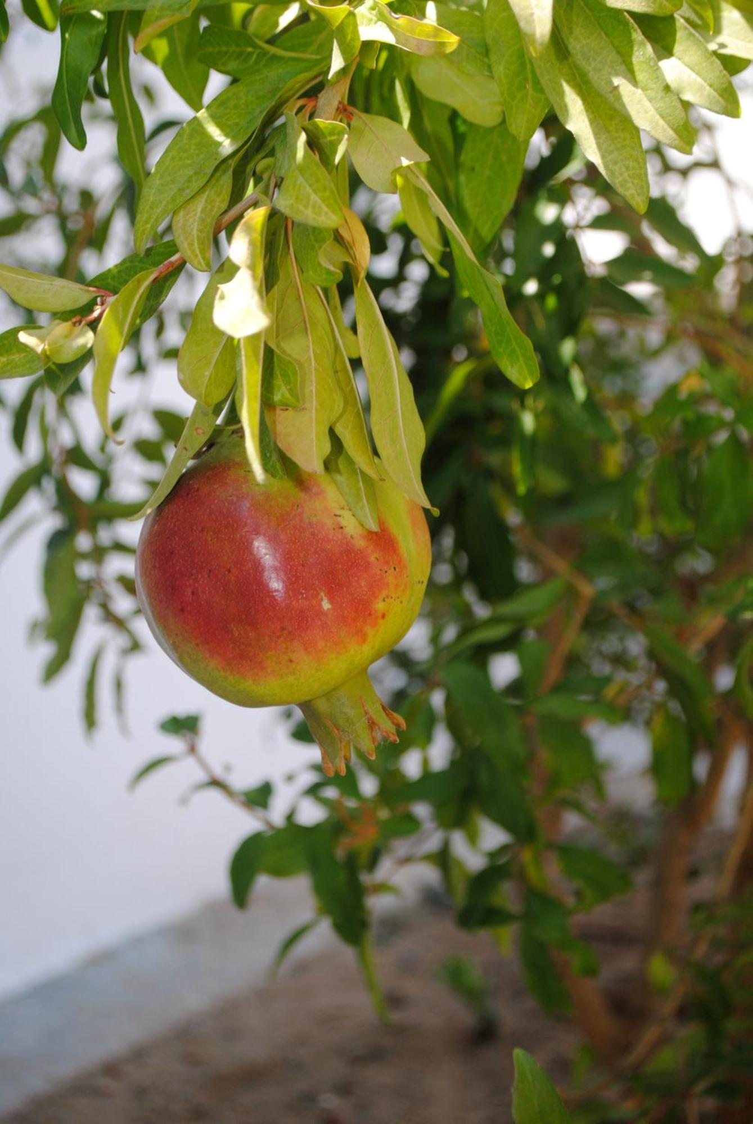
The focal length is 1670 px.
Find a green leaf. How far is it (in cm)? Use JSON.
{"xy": [389, 398], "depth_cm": 43.2}
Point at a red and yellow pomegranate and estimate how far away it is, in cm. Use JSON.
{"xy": [284, 593], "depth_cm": 42.3}
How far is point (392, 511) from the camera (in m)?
0.448
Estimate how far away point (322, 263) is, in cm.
42.1
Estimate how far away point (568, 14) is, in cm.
43.7
